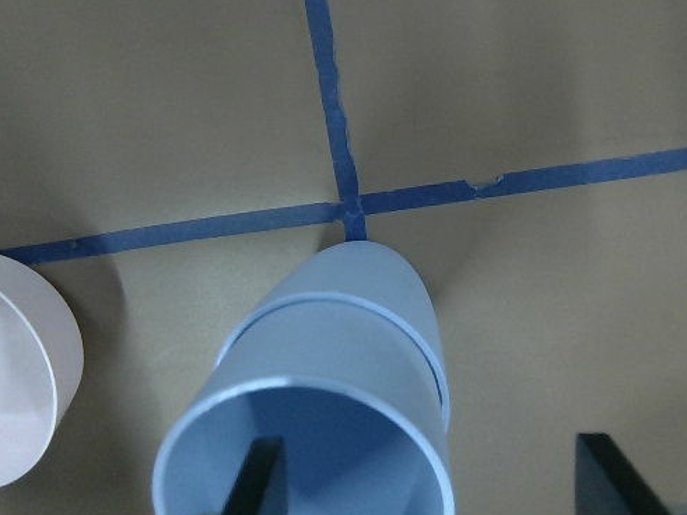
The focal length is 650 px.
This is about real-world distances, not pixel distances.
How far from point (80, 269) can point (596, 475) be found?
0.267 meters

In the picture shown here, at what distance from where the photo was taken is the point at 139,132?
0.993ft

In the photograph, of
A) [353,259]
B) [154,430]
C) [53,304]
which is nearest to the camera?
[353,259]

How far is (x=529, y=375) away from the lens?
0.310 m

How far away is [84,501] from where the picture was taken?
371mm

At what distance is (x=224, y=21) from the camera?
0.282 meters

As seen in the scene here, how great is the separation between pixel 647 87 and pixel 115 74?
0.233 meters

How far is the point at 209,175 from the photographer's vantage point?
0.998 feet

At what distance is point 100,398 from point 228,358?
0.190 metres

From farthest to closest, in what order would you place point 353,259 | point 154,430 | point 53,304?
point 154,430, point 53,304, point 353,259

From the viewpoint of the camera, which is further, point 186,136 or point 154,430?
point 154,430

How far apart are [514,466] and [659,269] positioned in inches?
4.77

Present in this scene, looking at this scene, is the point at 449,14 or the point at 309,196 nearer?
the point at 449,14

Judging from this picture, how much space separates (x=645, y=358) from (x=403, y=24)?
189 mm

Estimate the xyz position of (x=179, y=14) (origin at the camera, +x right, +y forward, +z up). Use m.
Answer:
(-0.071, 0.284, 0.106)

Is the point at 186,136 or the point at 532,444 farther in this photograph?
the point at 532,444

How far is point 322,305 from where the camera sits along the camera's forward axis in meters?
0.202

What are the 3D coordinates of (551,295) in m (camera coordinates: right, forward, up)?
(0.096, 0.297, -0.018)

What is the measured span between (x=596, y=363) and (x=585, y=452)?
174mm

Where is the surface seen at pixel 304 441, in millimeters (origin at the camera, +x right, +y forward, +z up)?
(-14, 243, -67)

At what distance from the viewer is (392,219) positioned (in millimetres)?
297

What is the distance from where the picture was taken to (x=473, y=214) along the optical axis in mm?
291

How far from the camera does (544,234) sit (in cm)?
28.9
